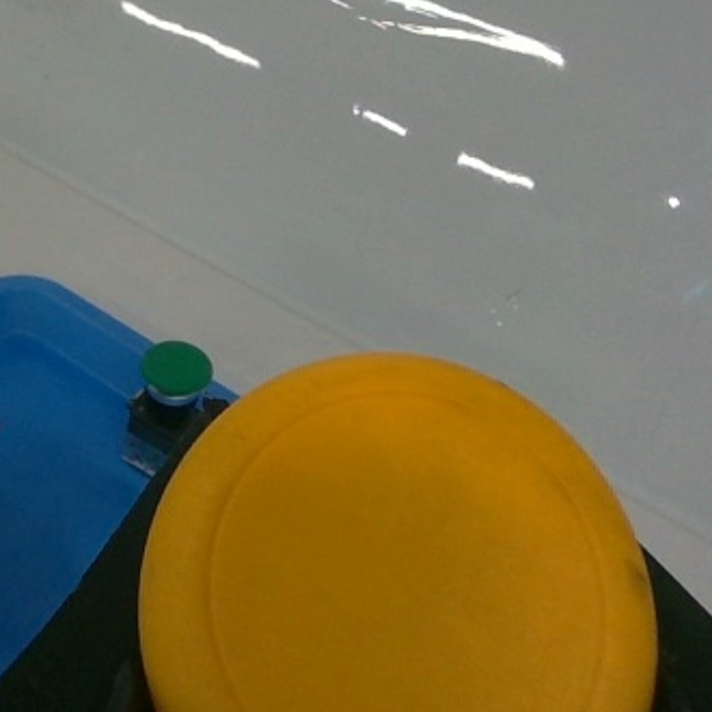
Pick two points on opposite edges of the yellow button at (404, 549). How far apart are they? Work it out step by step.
Actual span ≈ 3.9 cm
Opposite edges: (147, 549), (637, 549)
Span in the image = 637 - 147 = 490 px
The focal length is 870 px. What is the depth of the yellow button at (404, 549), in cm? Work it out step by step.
Depth = focal length · actual span / span in the image = 870 · 3.9 / 490 = 6.9 cm
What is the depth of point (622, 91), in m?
0.555
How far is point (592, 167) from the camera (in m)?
0.565
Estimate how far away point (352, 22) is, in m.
0.622
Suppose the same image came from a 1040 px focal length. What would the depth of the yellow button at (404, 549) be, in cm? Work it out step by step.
Depth = focal length · actual span / span in the image = 1040 · 3.9 / 490 = 8.3 cm
